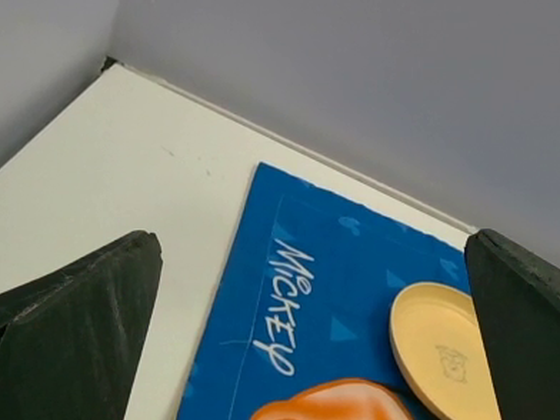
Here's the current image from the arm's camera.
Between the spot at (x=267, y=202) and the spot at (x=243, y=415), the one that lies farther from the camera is the spot at (x=267, y=202).
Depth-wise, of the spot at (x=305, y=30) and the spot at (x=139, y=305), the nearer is the spot at (x=139, y=305).
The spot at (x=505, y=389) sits 12.0 centimetres from the camera.
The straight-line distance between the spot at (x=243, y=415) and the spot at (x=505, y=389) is 39.5 centimetres.
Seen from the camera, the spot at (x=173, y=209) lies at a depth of 63.0 centimetres.
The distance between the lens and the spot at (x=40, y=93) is 65.4 centimetres.
